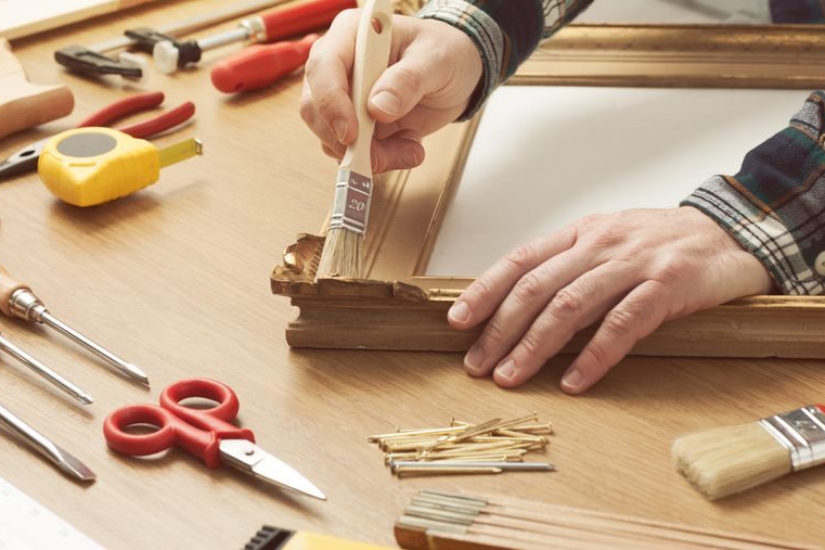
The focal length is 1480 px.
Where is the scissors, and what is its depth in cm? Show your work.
Position in the image: (200, 433)
Edges: (115, 409), (323, 494)
Size in the image = √((323 − 115)² + (494 − 409)²) = 225 px
Physical size ≈ 12.4 cm
Distance = focal length × physical size ÷ size in the image = 1480 × 12.4 ÷ 225 = 81.6 cm
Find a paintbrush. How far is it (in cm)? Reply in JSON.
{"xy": [358, 150], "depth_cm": 95.4}
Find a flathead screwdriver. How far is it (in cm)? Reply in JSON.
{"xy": [7, 292], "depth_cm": 90.6}
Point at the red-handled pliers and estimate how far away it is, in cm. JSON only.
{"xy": [99, 119], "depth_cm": 110.8}
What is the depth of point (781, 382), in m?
0.874
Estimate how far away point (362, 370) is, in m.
0.888
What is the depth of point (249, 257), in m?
0.981
